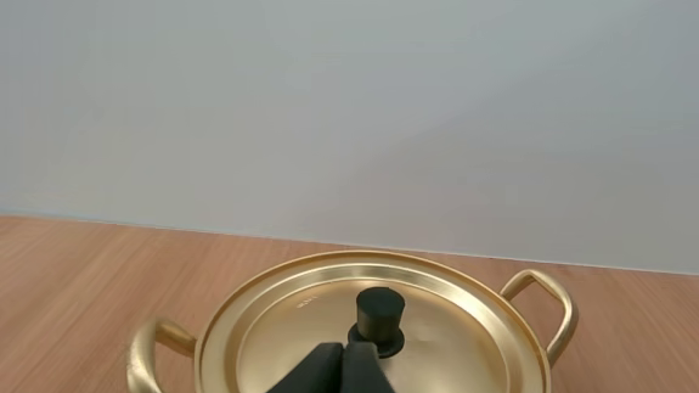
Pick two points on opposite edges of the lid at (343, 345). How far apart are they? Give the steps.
True span ≈ 16.4 cm
Opposite edges: (210, 322), (548, 381)
Span in the image = √((548 - 210)² + (381 - 322)²) = 343 px
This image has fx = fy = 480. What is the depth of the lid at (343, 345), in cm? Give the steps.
Distance = focal length × true span / span in the image = 480 × 16.4 / 343 = 23.0 cm
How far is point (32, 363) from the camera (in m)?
0.28
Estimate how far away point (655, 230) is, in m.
0.44
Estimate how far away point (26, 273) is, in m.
0.35
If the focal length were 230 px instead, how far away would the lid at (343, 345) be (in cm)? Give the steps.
Distance = focal length × true span / span in the image = 230 × 16.4 / 343 = 11.0 cm
